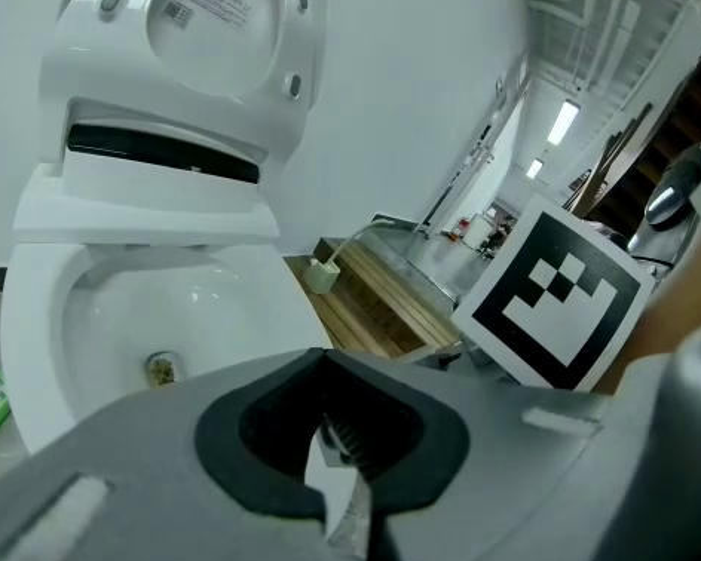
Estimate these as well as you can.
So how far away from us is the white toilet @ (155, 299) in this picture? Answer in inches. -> 12.0 in
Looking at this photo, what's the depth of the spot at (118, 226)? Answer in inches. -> 7.1 in
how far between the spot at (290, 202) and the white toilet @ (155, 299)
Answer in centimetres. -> 56.5 cm
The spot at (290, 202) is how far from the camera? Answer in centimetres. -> 75.2 cm
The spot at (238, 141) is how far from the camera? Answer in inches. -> 10.9 in
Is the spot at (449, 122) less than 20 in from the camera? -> no
